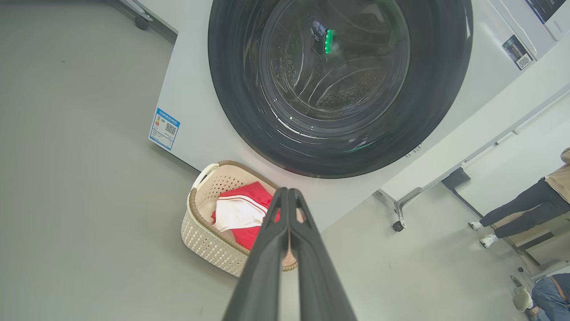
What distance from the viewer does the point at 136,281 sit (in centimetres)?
40.9

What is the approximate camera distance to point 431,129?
1.302 ft

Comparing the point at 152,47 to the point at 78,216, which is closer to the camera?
the point at 78,216

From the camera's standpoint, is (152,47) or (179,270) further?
(152,47)

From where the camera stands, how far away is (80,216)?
15.89 inches

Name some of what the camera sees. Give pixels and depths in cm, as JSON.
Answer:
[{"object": "door", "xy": [445, 88], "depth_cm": 37.7}, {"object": "basket", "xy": [209, 242], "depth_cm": 43.5}, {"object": "washer", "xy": [196, 120], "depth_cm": 54.4}]

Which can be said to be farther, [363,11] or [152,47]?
[152,47]

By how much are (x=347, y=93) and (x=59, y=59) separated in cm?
77.4

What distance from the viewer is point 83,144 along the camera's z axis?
48.1 centimetres

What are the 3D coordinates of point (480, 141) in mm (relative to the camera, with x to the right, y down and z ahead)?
(934, -137, 1019)

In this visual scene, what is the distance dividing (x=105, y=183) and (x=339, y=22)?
0.593m

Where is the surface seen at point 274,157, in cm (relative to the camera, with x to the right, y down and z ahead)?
(-2.7, -3.2, 52.0)

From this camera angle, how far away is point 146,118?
65.8 centimetres

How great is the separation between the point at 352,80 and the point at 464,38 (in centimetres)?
19.0

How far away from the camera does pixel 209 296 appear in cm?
48.2

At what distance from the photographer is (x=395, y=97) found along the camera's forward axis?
42.1cm

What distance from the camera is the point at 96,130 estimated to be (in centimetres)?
52.3

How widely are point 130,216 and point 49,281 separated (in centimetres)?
16.7
